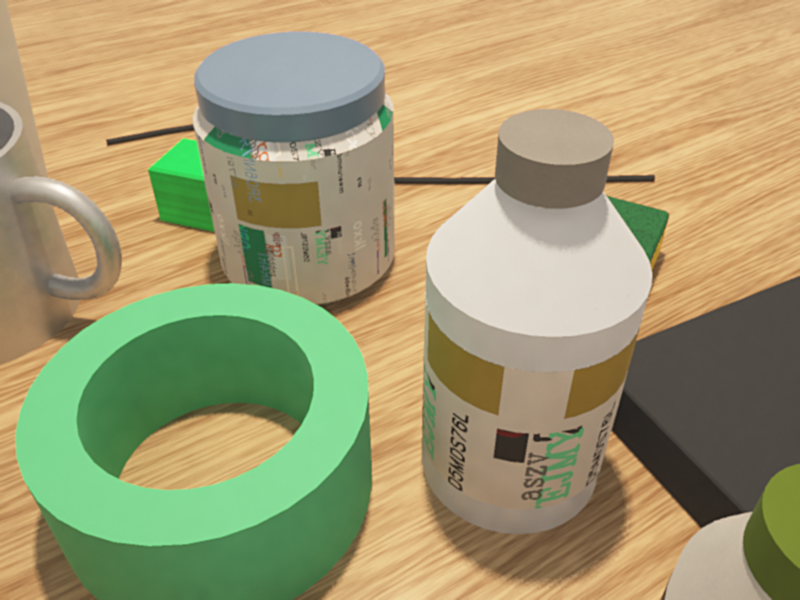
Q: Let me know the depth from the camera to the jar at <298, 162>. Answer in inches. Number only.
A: 11.7
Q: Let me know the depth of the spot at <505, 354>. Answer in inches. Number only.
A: 8.2
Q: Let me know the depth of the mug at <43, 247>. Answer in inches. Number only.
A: 12.6
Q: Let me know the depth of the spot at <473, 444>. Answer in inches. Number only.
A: 9.4
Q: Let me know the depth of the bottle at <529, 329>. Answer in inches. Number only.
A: 7.9
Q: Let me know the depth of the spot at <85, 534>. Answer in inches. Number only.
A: 8.2
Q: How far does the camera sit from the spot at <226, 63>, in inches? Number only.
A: 12.5
